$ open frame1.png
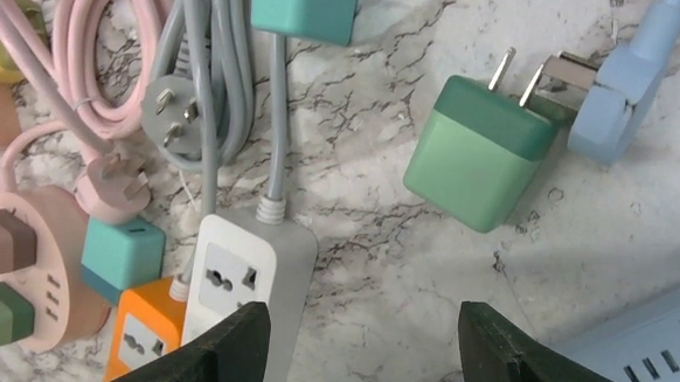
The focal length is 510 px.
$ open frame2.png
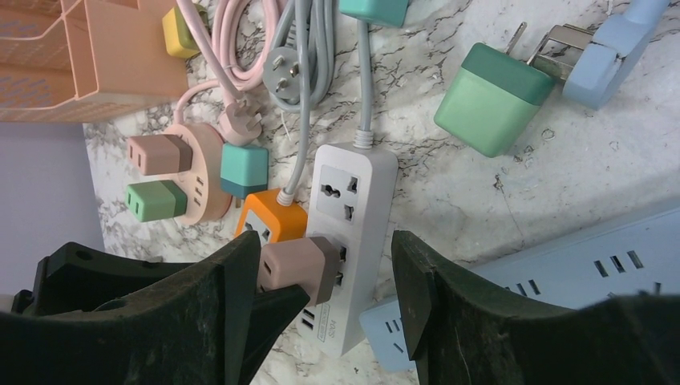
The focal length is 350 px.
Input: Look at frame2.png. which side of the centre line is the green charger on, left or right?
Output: right
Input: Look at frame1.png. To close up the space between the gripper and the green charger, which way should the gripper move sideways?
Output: right
